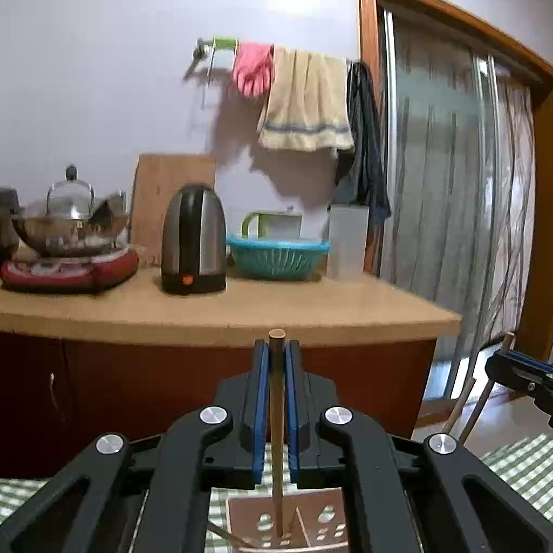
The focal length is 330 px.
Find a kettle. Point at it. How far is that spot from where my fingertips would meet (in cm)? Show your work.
Where the fingertips would meet: pixel (276, 356), depth ≈ 13.1 cm
Kettle: pixel (195, 229), depth ≈ 63.6 cm
Forward = object depth − fingertip depth = 63.6 − 13.1 = 50.5 cm
Right of the fingertips ≈ -16.0 cm
Down from the fingertips ≈ -11.3 cm
Total distance = √(forward² + right² + down²) = √(50.5² + (-16.0)² + (-11.3)²) = 54.2 cm
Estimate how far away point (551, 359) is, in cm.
149.2
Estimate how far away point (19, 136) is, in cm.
85.0
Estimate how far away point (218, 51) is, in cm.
91.9
